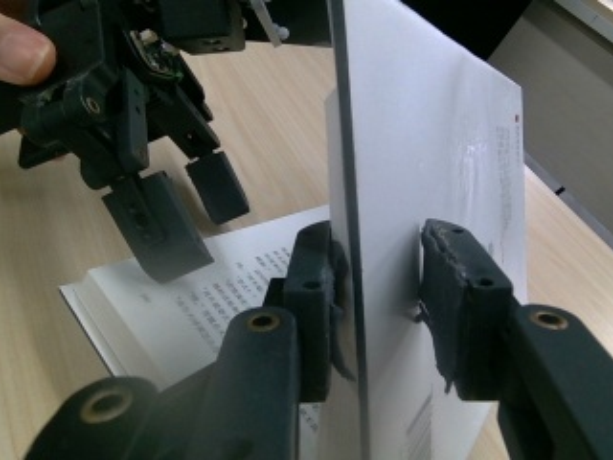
<question>How far off is the point at <318, 177> from whoever took this picture? In cm, please. Leave out the unit.</question>
<answer>34</answer>
<question>If I'm looking through this camera, how far away is the point at <200, 202>? In cm, please. Leave out the unit.</question>
<answer>28</answer>
<question>How far does the camera sit from the point at <573, 154>? In cm, please. Leave out the unit.</question>
<answer>134</answer>
<question>What depth would a depth sensor at the camera report for the point at <50, 246>? In cm, please. Leave out the unit.</question>
<answer>23</answer>
<question>Q: distance between the point at <200, 202> and the point at <525, 184>? In cm, please. Leave out the unit.</question>
<answer>36</answer>
